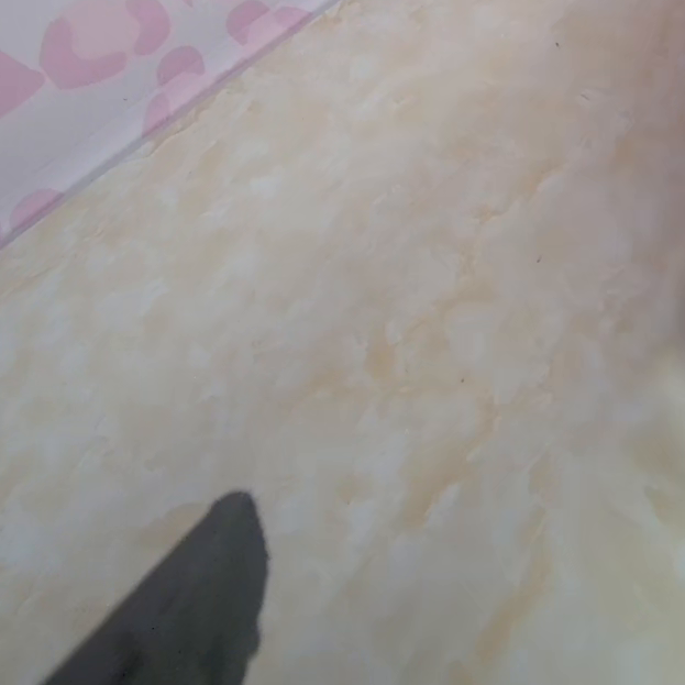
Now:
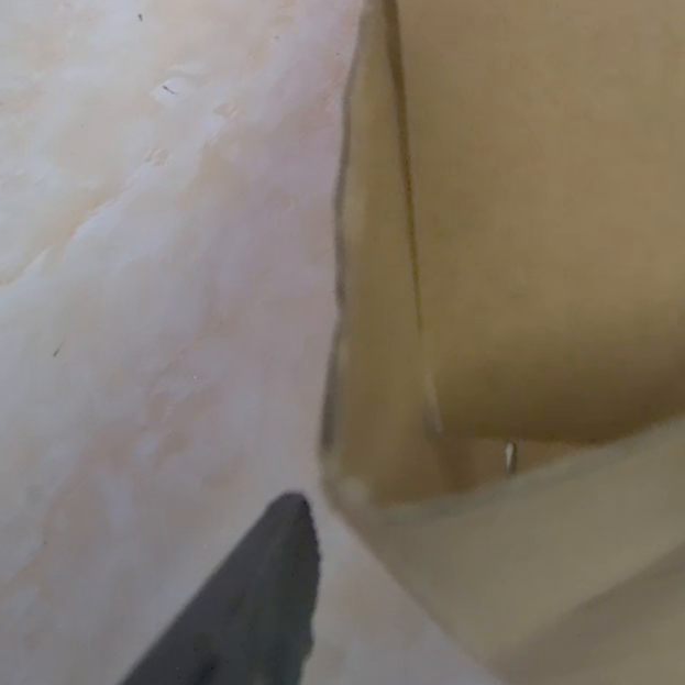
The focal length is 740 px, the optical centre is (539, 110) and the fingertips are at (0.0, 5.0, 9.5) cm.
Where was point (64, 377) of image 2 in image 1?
[546, 276]
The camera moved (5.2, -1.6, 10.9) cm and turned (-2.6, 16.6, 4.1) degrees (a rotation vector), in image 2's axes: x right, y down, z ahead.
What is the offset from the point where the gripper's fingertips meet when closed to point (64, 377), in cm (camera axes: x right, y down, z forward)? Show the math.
Same point in image 1: (546, 276)
Lens distortion: small
Corrected for the turn = (546, 276) rotated by (2.6, -16.6, -4.1) degrees = (338, 253)
Parallax in x = 338 - 64 = 274 px
Pixels from centre = 338 - 539 = -201 px
Depth = (focal length × move right - pixels from centre × move ahead) / parallax = (740 × 5.2 - (-201) × 10.9) / 274 = (3848 - (-2190.9)) / 274 = 6038.9 / 274 = 22.0 cm
Right of the camera ≈ -14.1 cm
Down from the camera ≈ 7.4 cm
From the fingertips = (right, down, depth) - fingertips = (-14.1, 7.4, 22.0) - (0.0, 5.0, 9.5) = (-14.1, 2.4, 12.5) cm
Between the fingers? no
